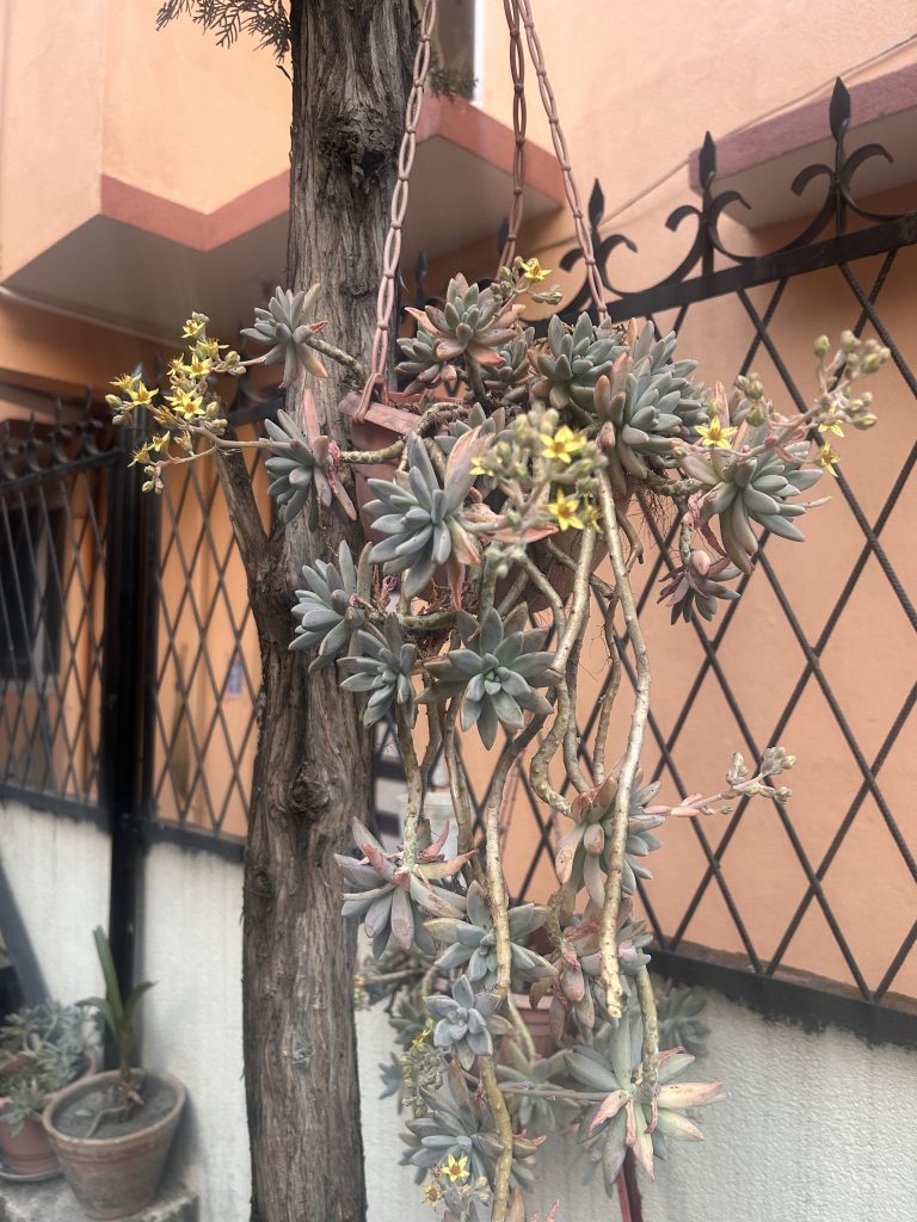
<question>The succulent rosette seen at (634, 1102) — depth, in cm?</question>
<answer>Approx. 91.9cm.</answer>
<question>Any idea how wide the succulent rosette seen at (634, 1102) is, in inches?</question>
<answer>Approx. 4.5in.</answer>
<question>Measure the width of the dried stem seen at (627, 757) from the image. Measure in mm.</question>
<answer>Approx. 11mm.</answer>
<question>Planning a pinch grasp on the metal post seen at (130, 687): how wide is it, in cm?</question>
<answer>Approx. 8.2cm.</answer>
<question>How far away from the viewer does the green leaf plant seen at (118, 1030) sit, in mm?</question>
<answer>Approx. 1898mm.</answer>
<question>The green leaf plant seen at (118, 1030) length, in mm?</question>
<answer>Approx. 325mm.</answer>
